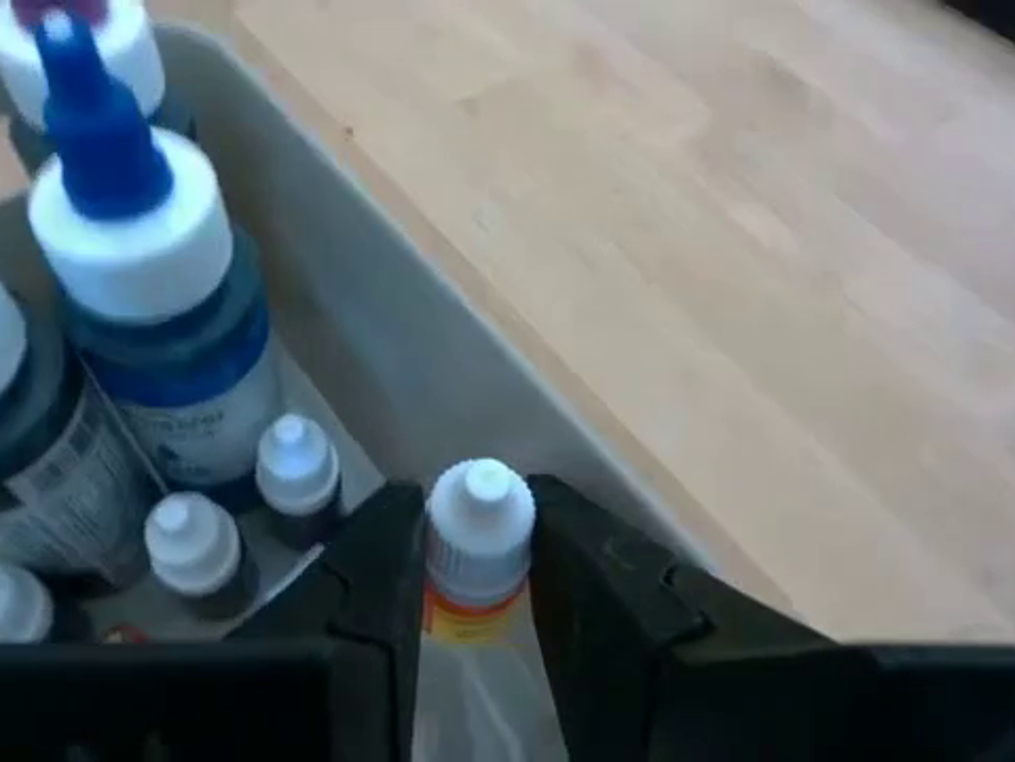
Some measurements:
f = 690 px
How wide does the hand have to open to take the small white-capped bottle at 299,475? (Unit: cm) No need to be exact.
roughly 2 cm
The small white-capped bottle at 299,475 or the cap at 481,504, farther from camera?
the small white-capped bottle
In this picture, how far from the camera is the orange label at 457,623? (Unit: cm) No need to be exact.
roughly 10 cm
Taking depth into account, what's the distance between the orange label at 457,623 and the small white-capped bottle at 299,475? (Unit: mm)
roughly 51 mm
